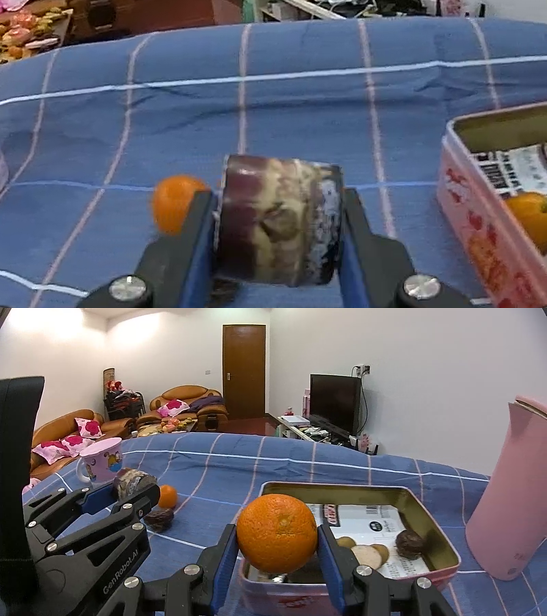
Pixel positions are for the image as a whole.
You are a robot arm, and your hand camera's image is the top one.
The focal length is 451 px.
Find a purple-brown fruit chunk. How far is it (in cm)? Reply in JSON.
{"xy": [280, 228], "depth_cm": 9.9}
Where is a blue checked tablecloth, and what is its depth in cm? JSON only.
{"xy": [288, 87], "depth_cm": 31.8}
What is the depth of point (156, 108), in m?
0.330
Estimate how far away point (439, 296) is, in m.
0.074
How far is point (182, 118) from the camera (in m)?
0.324
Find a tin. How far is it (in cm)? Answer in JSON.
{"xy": [478, 227], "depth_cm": 19.0}
